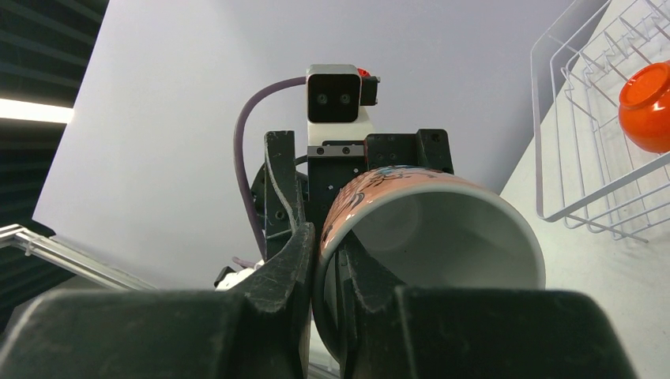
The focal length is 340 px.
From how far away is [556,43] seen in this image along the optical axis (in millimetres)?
722

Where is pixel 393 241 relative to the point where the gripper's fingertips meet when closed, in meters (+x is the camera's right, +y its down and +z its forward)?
(0.037, 0.011, 0.045)

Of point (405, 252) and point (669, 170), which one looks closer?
point (405, 252)

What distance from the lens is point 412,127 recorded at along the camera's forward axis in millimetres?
753

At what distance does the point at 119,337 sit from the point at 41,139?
11.872ft

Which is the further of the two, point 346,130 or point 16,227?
point 16,227

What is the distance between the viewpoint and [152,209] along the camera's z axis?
0.789m

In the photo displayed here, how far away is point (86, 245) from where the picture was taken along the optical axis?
0.806 metres

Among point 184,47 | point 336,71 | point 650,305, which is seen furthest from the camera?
point 184,47

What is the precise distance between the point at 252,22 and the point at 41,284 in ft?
12.887

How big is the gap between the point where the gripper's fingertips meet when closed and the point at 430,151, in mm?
130

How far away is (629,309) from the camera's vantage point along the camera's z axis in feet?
1.203

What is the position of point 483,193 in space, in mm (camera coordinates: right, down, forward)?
(51, 2, 116)

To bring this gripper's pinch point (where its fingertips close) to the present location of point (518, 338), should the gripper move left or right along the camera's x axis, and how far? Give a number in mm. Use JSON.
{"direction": "right", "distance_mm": 20}

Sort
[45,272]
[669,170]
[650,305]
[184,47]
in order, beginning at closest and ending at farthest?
1. [650,305]
2. [669,170]
3. [184,47]
4. [45,272]

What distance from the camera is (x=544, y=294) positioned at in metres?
0.034

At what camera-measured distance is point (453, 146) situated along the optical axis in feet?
2.490

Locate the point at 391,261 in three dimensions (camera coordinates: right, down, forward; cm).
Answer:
(3.3, 4.0, 19.0)

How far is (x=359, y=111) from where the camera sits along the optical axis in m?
0.283

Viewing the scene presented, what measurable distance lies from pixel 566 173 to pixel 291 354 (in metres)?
0.635

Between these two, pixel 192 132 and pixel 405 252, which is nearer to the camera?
pixel 405 252

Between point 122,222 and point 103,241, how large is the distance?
69mm

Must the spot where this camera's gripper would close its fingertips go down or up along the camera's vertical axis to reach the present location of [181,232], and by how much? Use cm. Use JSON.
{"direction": "down", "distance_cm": 8.3}

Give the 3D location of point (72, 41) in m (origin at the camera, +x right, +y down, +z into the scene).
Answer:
(-1.975, -1.120, 2.569)

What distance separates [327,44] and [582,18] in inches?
21.32

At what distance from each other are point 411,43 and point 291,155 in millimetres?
600

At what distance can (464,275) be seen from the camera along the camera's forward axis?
159mm
